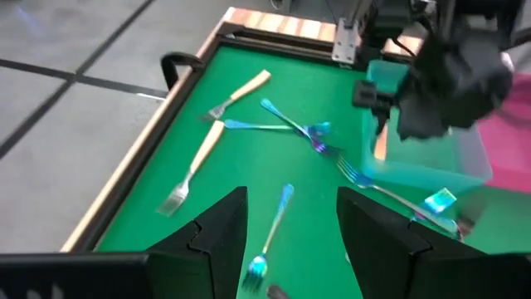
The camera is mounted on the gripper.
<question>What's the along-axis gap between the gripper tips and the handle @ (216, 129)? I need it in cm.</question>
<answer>That'd be 39.7 centimeters.</answer>
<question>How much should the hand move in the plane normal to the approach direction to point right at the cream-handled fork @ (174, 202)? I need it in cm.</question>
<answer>Move 16.1 centimeters to the left and 16.7 centimeters down.</answer>
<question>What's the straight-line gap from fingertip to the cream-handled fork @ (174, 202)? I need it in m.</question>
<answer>The gap is 0.364 meters.</answer>
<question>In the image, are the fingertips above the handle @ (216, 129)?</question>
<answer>No.</answer>
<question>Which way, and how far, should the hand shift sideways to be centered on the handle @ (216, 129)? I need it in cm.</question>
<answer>10.9 centimeters to the left.</answer>
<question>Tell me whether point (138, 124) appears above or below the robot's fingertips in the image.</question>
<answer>Point (138, 124) appears above the robot's fingertips in the image.</answer>
